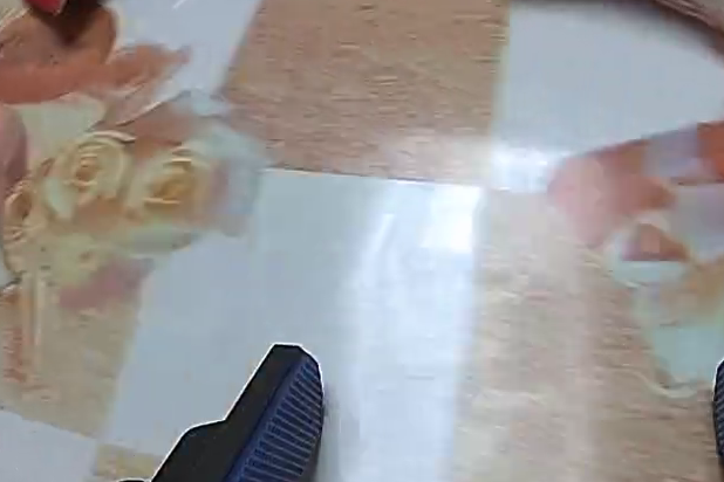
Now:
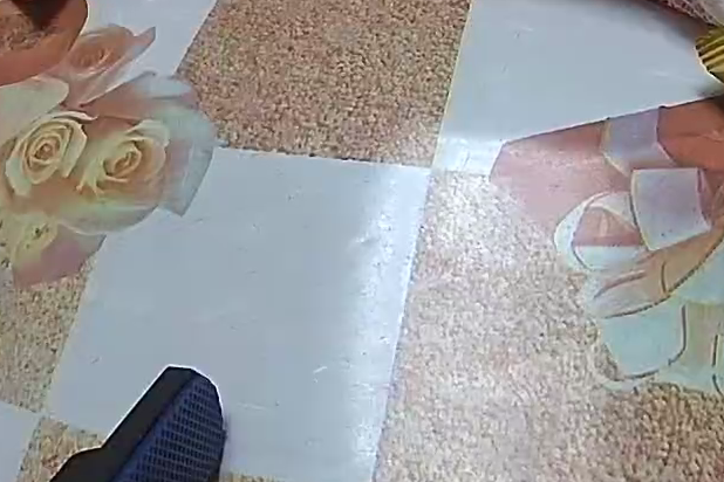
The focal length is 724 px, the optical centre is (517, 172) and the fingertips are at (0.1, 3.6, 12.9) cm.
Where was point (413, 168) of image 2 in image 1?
[464, 187]
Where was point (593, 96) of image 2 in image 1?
[633, 113]
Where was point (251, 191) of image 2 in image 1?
[304, 212]
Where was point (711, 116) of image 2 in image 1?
out of view
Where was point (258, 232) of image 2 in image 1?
[313, 253]
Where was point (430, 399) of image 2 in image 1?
[495, 413]
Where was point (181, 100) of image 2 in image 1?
[224, 119]
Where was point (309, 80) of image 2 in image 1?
[353, 98]
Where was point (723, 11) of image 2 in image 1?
out of view
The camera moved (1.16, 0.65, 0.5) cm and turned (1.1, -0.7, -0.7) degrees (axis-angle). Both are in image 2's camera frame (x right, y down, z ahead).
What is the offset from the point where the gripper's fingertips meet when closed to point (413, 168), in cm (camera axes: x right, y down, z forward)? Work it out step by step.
In image 1: (464, 187)
Lens distortion: small
With the camera's turn undone = (464, 187) rotated by (-1.1, 0.7, 0.7) degrees = (473, 200)
Disparity in x = 473 − 413 = 60 px
Pixels from centre = 473 − 517 = -44 px
Depth = (focal length × move right − pixels from centre × move ahead) ÷ disparity = (724 × 1.16 − (-44) × 0.5) ÷ 60 = (839.84 − (-22)) ÷ 60 = 861.84 ÷ 60 = 14.4 cm
Right of the camera = (x − centre x) × depth ÷ focal length = (413 − 517) × 14.4 ÷ 724 = -2.1 cm
Down from the camera = (y − centre y) × depth ÷ focal length = (168 − 172) × 14.4 ÷ 724 = -0.1 cm
Offset = (right, down, depth) − fingertips = (-2.1, -0.1, 14.4) − (0.1, 3.6, 12.9) = (-2.2, -3.7, 1.5) cm
Would closing now pinch that exact spot? no
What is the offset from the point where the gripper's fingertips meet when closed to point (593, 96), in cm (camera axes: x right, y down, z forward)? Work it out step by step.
In image 1: (633, 113)
Lens distortion: small
With the camera's turn undone = (633, 113) rotated by (-1.1, 0.7, 0.7) degrees = (643, 128)
Disparity in x = 643 − 593 = 50 px
Pixels from centre = 643 − 517 = 126 px
Depth = (focal length × move right − pixels from centre × move ahead) ÷ disparity = (724 × 1.16 − 126 × 0.5) ÷ 50 = (839.84 − 63) ÷ 50 = 776.84 ÷ 50 = 15.5 cm
Right of the camera = (x − centre x) × depth ÷ focal length = (593 − 517) × 15.5 ÷ 724 = 1.6 cm
Down from the camera = (y − centre y) × depth ÷ focal length = (96 − 172) × 15.5 ÷ 724 = -1.6 cm
Offset = (right, down, depth) − fingertips = (1.6, -1.6, 15.5) − (0.1, 3.6, 12.9) = (1.5, -5.2, 2.6) cm
Would closing now pinch that exact spot? no
